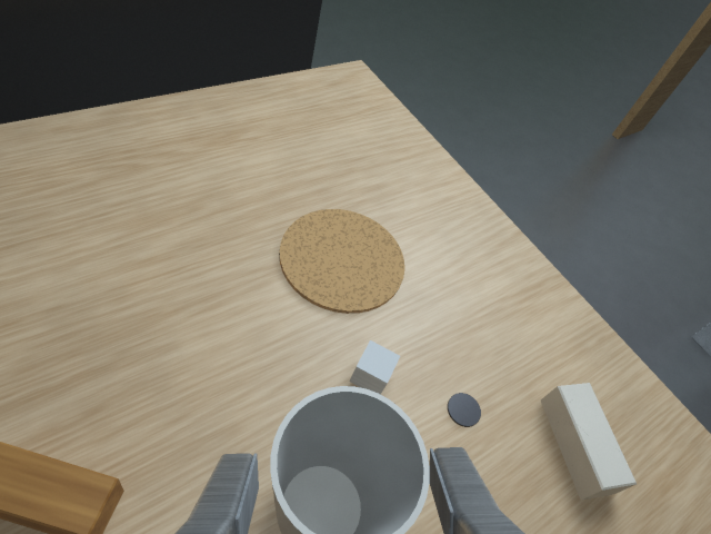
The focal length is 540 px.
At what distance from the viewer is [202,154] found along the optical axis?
0.481 meters

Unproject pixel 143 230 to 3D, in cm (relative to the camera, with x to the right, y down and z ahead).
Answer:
(-16.5, -2.8, 41.8)

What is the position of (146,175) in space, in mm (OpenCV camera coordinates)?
(-177, -77, 452)

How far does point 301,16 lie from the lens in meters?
0.674

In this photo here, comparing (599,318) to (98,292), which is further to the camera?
(599,318)

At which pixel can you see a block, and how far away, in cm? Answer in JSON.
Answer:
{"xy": [54, 493], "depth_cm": 27.6}

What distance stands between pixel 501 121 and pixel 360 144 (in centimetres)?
161.5

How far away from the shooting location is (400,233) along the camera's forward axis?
18.72 inches

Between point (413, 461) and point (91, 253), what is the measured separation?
0.916ft

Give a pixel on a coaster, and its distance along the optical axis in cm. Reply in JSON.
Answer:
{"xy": [341, 260], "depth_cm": 43.7}

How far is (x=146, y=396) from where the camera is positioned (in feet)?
1.123

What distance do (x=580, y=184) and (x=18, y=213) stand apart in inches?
71.67

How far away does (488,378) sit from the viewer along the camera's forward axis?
40.5 centimetres

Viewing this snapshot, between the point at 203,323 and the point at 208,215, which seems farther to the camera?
the point at 208,215

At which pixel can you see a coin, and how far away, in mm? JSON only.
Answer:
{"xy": [463, 409], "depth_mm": 383}

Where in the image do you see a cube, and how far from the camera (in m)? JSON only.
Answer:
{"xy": [374, 367], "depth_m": 0.363}

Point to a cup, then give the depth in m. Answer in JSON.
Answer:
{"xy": [348, 465], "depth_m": 0.328}

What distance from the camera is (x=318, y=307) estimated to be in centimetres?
41.0

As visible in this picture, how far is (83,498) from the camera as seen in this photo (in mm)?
277

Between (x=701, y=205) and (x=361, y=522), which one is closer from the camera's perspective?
(x=361, y=522)

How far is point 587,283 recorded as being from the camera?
5.219 ft

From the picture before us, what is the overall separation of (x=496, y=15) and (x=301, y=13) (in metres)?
2.170
